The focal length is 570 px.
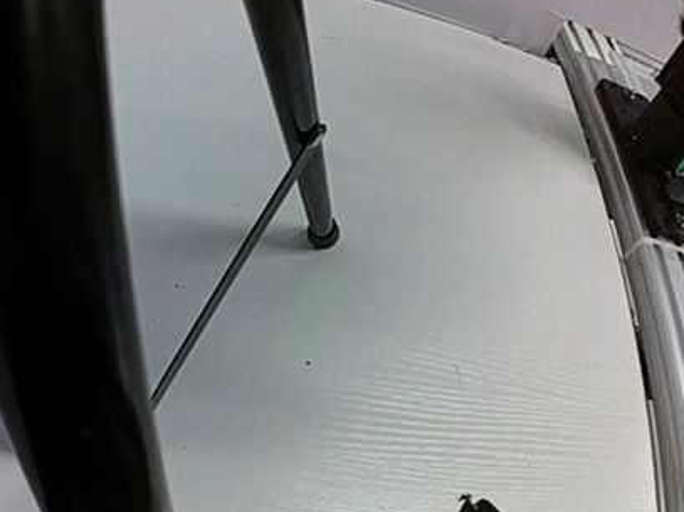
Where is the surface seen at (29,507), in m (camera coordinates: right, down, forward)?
(-0.135, 0.114, 0.210)

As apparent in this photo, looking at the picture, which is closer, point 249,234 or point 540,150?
point 249,234

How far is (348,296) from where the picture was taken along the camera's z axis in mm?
323

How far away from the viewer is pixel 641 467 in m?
0.31

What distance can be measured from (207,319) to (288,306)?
0.04m

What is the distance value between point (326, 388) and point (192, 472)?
0.265 feet

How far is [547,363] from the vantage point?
1.108 ft

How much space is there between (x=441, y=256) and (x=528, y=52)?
375 mm

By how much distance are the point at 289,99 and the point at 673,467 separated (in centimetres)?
33.6

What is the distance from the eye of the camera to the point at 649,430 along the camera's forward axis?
331mm

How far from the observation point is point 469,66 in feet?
1.65

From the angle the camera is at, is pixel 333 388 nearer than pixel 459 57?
Yes

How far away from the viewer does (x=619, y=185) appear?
0.46 m

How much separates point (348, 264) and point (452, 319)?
7.0 cm

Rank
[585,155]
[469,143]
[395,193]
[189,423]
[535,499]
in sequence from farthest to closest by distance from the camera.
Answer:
1. [585,155]
2. [469,143]
3. [395,193]
4. [535,499]
5. [189,423]

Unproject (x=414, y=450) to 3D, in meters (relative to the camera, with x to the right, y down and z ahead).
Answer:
(0.038, 0.100, 0.281)

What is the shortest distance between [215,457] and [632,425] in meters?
0.26

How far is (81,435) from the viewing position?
5.3cm

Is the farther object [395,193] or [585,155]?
[585,155]

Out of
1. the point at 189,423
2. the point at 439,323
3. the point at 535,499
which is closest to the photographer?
the point at 189,423

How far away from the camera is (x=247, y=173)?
35.3cm

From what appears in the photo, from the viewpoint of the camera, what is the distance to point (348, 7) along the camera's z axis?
504 millimetres

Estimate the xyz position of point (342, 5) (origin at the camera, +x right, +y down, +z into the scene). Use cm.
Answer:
(0.4, -23.5, 50.4)
